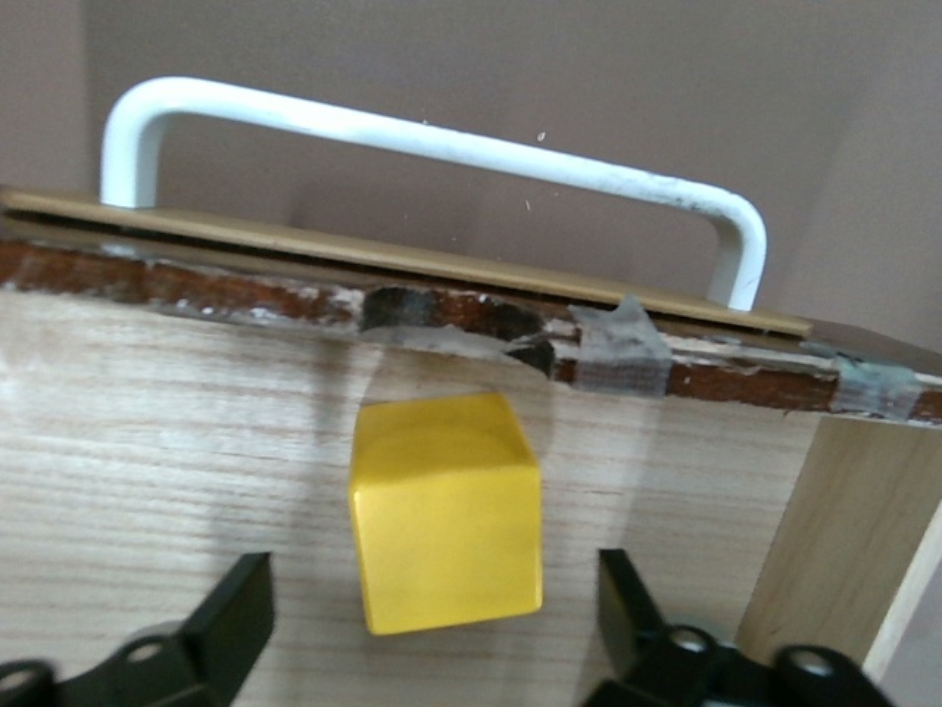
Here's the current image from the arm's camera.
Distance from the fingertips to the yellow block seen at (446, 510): 0.032 m.
